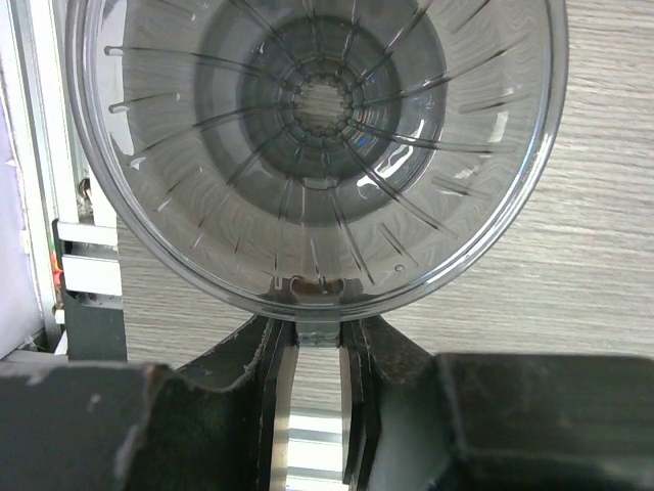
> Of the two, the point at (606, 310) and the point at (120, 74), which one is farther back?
The point at (606, 310).
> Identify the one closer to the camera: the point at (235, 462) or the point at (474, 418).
The point at (474, 418).
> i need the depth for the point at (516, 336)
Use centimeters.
20.1 cm.
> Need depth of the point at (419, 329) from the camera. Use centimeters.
20.1 cm.
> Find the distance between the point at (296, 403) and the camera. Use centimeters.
22.0 cm.
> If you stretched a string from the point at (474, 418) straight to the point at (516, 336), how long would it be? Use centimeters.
18.6 cm.
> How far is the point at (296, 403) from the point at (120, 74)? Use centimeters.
18.0 cm.
